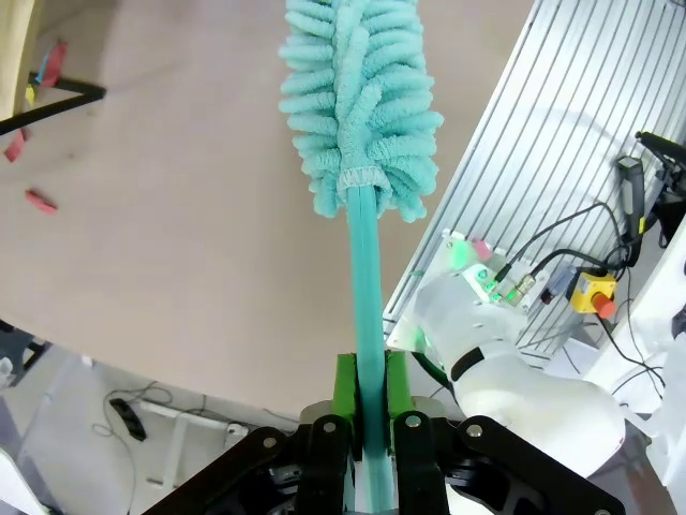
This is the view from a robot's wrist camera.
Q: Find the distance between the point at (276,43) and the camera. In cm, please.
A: 33.4 cm.
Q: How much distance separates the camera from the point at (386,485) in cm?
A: 12.3 cm.
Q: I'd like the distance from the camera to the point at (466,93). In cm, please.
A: 37.4 cm.
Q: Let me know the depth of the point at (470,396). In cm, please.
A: 47.0 cm.
